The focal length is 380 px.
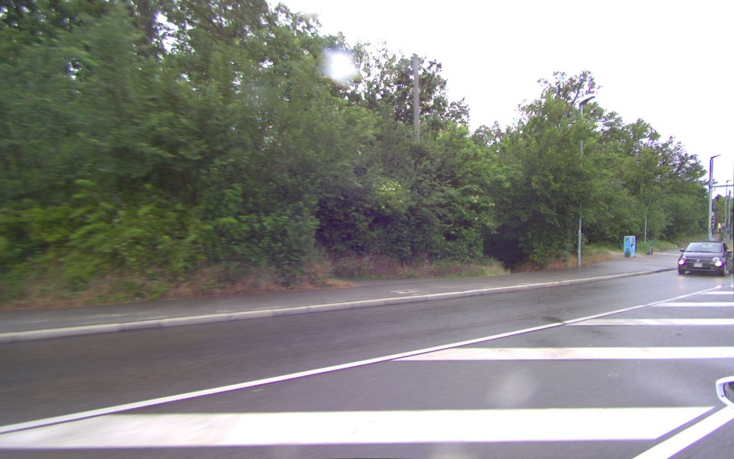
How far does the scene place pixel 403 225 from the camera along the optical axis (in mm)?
14994

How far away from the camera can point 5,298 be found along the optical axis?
7519 mm

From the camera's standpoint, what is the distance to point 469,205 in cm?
1650

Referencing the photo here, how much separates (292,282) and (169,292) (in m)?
3.03

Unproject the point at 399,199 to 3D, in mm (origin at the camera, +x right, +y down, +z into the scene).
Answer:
(1161, -1248, 14861)

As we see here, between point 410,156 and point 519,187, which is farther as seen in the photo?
point 519,187

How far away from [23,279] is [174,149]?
3.98m

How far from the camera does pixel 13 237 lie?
828 cm

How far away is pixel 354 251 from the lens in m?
15.3

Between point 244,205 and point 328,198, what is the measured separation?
3.98m

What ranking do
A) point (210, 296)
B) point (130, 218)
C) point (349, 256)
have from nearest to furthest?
point (130, 218), point (210, 296), point (349, 256)

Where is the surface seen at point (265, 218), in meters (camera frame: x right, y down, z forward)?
(-2.85, -0.37, 10.24)

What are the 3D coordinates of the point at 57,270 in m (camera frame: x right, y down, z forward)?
(-6.86, 0.81, 8.28)

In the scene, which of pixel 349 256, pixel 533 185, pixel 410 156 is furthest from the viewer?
pixel 533 185

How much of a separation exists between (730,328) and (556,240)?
46.9ft

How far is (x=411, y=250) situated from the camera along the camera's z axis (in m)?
15.6

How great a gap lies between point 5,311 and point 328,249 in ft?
31.1

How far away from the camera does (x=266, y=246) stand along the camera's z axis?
10298mm

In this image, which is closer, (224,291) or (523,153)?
(224,291)

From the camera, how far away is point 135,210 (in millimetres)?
9023

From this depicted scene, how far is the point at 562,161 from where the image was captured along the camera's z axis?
16.5 meters

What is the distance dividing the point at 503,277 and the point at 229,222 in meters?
9.05

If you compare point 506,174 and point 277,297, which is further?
point 506,174
